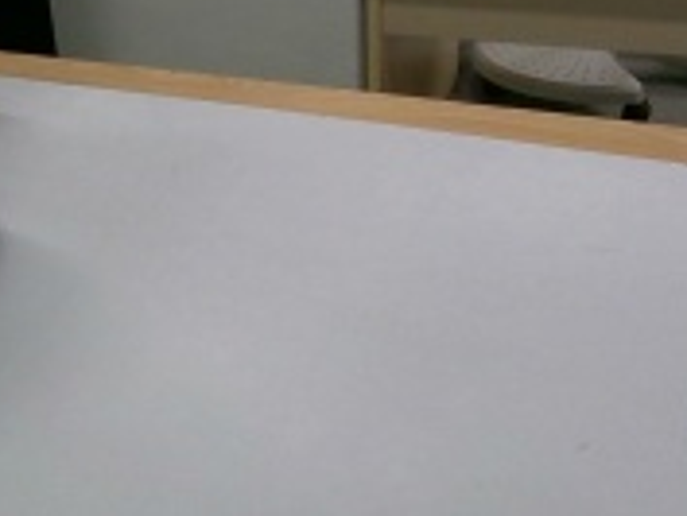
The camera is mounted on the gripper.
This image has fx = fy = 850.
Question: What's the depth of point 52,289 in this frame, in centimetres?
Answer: 36.1 centimetres

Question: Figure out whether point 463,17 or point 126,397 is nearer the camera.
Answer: Point 126,397

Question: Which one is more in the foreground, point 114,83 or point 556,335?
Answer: Point 556,335

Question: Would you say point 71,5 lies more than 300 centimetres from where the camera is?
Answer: No

